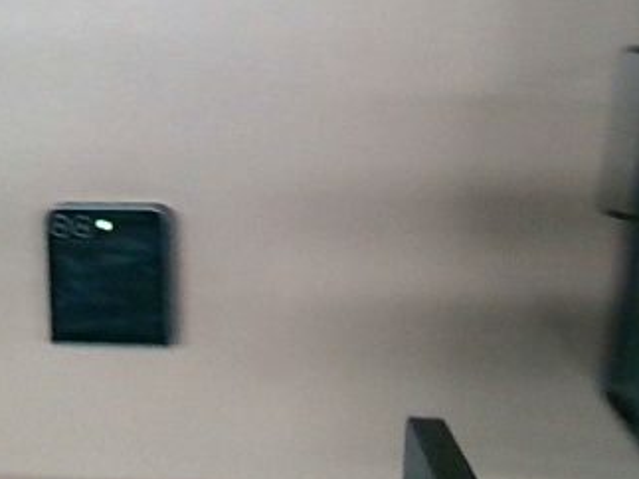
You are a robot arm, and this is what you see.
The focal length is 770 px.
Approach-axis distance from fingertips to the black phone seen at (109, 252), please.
Roughly 28.1 centimetres ahead of the tips.
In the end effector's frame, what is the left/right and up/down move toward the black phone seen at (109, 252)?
Move 6.0 centimetres to the left and 2.8 centimetres down.
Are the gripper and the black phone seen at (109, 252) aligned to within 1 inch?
nope
